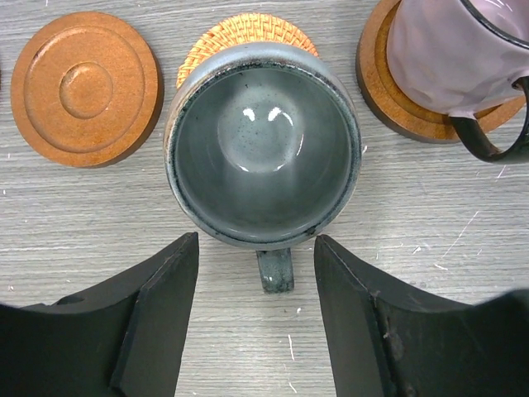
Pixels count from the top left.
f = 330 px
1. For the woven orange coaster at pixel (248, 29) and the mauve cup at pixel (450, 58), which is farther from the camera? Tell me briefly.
Farther: the woven orange coaster
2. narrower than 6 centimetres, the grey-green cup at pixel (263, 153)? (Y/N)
N
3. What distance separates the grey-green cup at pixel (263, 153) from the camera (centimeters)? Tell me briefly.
Somewhere near 16.1 centimetres.
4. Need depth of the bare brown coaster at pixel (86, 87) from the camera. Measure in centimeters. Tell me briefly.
Its depth is about 23.1 centimetres.
